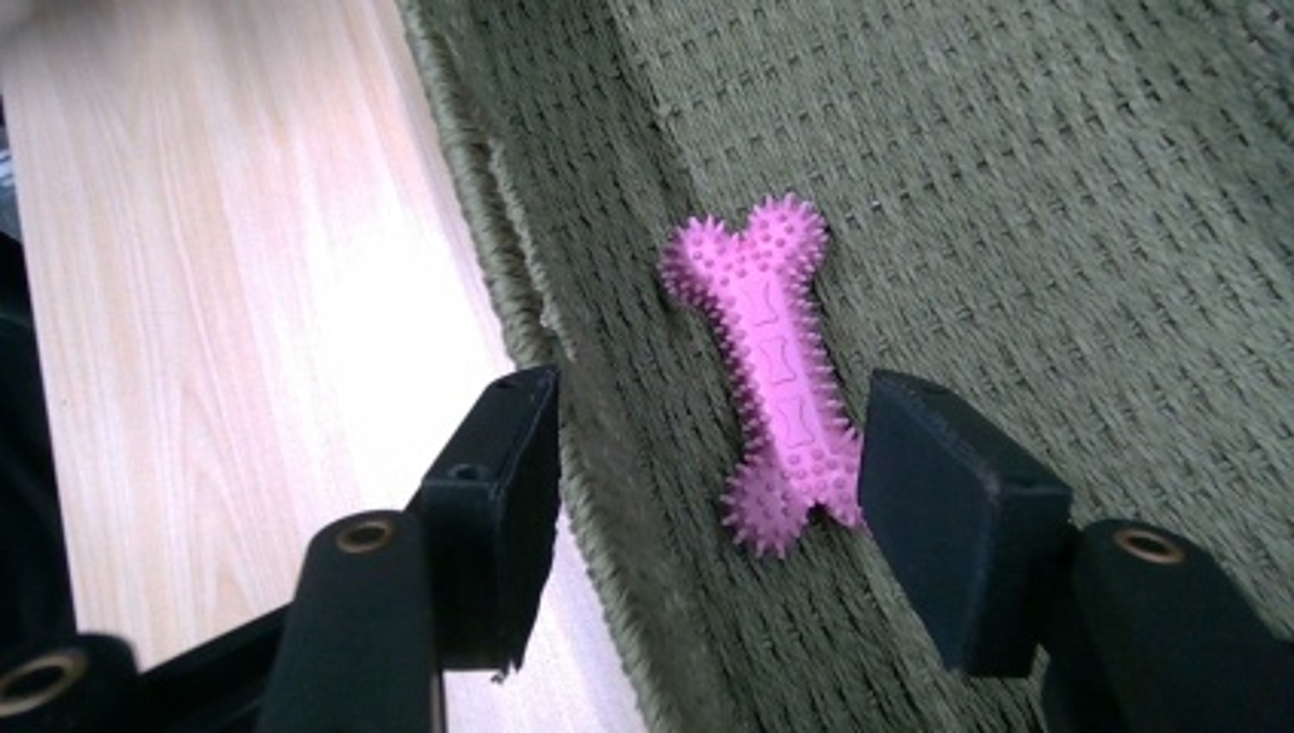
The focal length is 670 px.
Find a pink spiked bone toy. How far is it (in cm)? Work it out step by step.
Position in the image: (740, 273)
Opposite edges: (739, 232), (808, 510)
Span in the image = √((808 − 739)² + (510 − 232)²) = 286 px
Real span ≈ 9.5 cm
Distance = focal length × real span / span in the image = 670 × 9.5 / 286 = 22.3 cm
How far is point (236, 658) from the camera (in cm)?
6.2
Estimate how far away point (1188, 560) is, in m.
0.063
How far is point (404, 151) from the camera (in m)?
0.299
